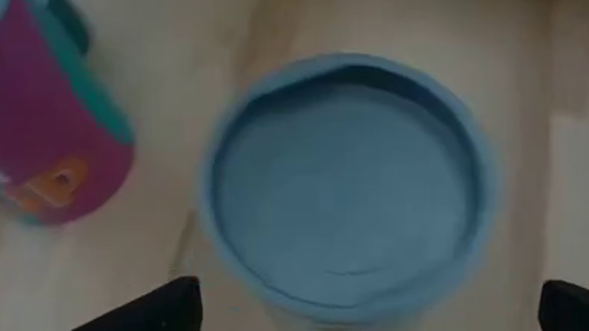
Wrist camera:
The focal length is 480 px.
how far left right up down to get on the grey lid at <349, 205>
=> 1 cm to the left, 2 cm up
